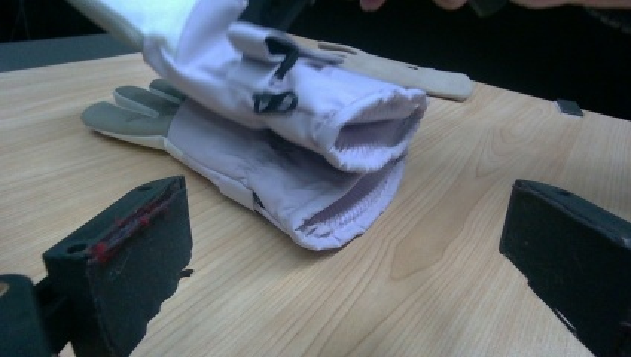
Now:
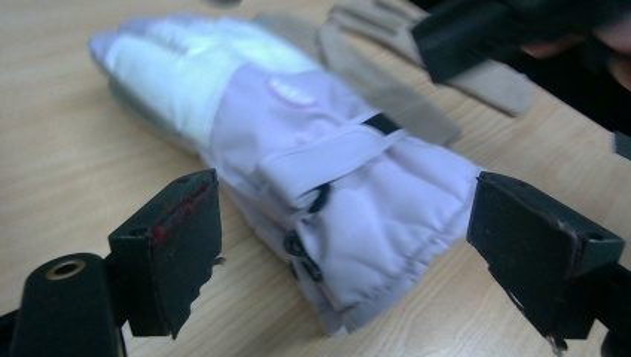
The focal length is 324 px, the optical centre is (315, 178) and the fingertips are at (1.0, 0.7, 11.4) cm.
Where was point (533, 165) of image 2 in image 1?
[489, 128]
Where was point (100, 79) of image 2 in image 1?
[77, 119]
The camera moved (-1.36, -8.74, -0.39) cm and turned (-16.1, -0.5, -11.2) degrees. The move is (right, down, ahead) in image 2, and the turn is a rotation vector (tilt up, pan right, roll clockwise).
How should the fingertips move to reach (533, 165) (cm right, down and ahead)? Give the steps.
Same point in image 1: (489, 128)
Lens distortion: small
Without the rotation = (489, 128) rotated by (16.1, 0.5, 11.2) degrees = (522, 68)
Disparity in y = 68 - 165 = -97 px
Pixels from centre = 68 - 178 = -110 px
Depth = (focal length × move down - pixels from centre × move ahead) / disparity = (324 × (-8.74) - (-110) × (-0.39)) / (-97) = (-2831.76 - 42.9) / (-97) = -2874.66 / (-97) = 29.6 cm
Right of the camera ≈ 20.1 cm
Down from the camera ≈ -1.2 cm
From the fingertips = (right, down, depth) - fingertips = (20.1, -1.2, 29.6) - (1.0, 0.7, 11.4) = (19.1, -1.9, 18.2) cm
Between the fingers? no
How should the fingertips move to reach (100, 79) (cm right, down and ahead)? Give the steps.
Same point in image 1: (77, 119)
Lens distortion: small
Without the rotation = (77, 119) rotated by (16.1, 0.5, 11.2) degrees = (80, -34)
Disparity in y = -34 - 79 = -113 px
Pixels from centre = -34 - 178 = -212 px
Depth = (focal length × move down - pixels from centre × move ahead) / disparity = (324 × (-8.74) - (-212) × (-0.39)) / (-113) = (-2831.76 - 82.68) / (-113) = -2914.44 / (-113) = 25.8 cm
Right of the camera ≈ -17.3 cm
Down from the camera ≈ -8.0 cm
From the fingertips = (right, down, depth) - fingertips = (-17.3, -8.0, 25.8) - (1.0, 0.7, 11.4) = (-18.3, -8.7, 14.4) cm
Between the fingers? no
